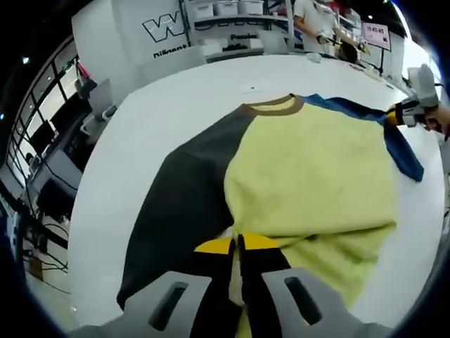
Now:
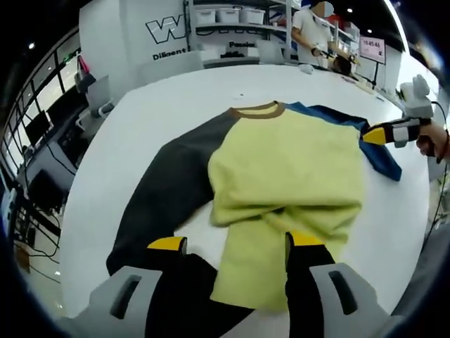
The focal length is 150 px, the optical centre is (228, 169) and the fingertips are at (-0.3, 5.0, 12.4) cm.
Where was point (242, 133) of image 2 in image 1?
[259, 134]
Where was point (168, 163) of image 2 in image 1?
[176, 175]
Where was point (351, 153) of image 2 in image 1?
[378, 153]
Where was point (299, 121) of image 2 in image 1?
[320, 116]
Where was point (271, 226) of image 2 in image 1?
[303, 253]
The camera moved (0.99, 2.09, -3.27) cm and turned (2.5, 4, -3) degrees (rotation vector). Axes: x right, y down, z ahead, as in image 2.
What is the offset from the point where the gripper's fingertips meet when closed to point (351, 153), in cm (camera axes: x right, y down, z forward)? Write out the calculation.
Same point in image 1: (378, 153)
Lens distortion: too large to triangulate
Estimated depth ≈ 18.8 cm
Right of the camera ≈ 20.7 cm
Down from the camera ≈ -2.7 cm
From the fingertips = (right, down, depth) - fingertips = (20.7, -2.7, 18.8) - (-0.3, 5.0, 12.4) = (21.0, -7.7, 6.4) cm
Between the fingers? no
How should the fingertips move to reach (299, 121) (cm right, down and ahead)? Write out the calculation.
Same point in image 1: (320, 116)
Lens distortion: too large to triangulate
Estimated depth ≈ 26.9 cm
Right of the camera ≈ 14.4 cm
Down from the camera ≈ -9.7 cm
From the fingertips = (right, down, depth) - fingertips = (14.4, -9.7, 26.9) - (-0.3, 5.0, 12.4) = (14.7, -14.7, 14.5) cm
Between the fingers? no
